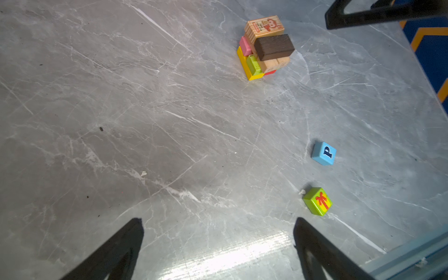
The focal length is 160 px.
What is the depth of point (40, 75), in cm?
21.9
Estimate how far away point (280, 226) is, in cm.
23.7
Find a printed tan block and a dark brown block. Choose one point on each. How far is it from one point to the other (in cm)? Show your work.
Printed tan block: at (266, 26), depth ≈ 25.3 cm
Dark brown block: at (273, 47), depth ≈ 24.5 cm
Offset in the image plane ≈ 3.6 cm
Depth offset = 25.3 - 24.5 = 0.8 cm
Distance = sqrt(offset in the image plane^2 + depth offset^2) = sqrt(3.6^2 + 0.8^2) = 3.7 cm
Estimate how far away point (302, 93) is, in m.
0.312
